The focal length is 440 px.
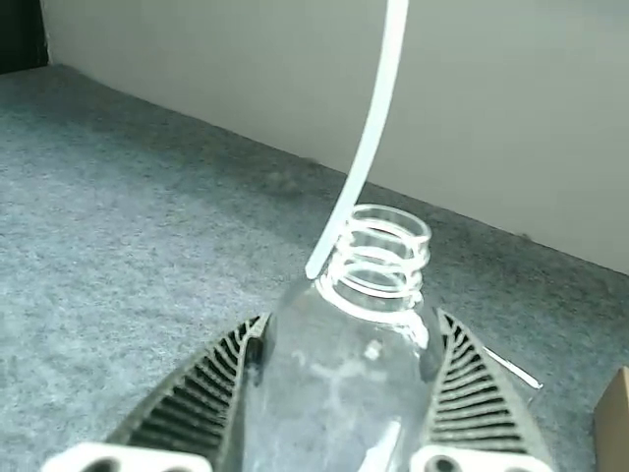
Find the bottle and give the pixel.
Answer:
(354, 339)

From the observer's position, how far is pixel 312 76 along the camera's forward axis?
0.485 meters

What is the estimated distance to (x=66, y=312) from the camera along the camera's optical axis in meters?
0.280

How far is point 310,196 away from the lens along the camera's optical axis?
0.457 meters

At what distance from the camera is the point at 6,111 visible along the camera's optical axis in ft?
1.744

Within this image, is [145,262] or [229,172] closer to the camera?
[145,262]

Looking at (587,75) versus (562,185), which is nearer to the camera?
(587,75)

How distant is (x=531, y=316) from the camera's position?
1.130 feet

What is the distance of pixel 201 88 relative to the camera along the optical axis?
0.568 metres

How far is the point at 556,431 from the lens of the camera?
0.259 metres

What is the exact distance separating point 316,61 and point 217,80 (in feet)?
0.478

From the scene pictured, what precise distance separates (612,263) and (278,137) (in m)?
0.379

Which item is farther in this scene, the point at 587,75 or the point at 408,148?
the point at 408,148

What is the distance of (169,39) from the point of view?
560mm

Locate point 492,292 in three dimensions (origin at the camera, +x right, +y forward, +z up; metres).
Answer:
(0.136, 0.362, -0.045)

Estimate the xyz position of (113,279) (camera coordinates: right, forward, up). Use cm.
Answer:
(-14.9, 31.1, -3.0)

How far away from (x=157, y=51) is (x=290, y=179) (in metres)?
0.271

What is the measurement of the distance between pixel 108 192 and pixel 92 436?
251 millimetres
